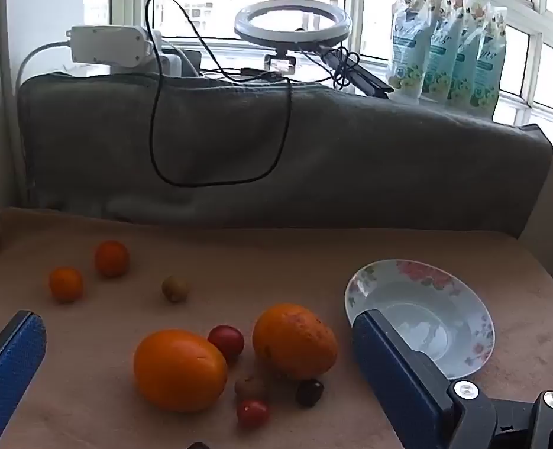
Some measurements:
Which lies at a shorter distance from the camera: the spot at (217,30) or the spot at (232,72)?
spot at (232,72)
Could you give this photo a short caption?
Fruit-like objects and a floral dish sit on a brown surface in front of a dark padded barrier.
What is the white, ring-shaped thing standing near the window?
It looks like a ring light.
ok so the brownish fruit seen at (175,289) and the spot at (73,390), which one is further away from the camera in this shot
brownish fruit seen at (175,289)
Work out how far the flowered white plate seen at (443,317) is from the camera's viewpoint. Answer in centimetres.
38.7
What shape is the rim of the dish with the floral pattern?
Round
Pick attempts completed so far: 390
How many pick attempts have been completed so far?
So far, 390 pick attempts have been completed.
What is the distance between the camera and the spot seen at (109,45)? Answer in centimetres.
36.9
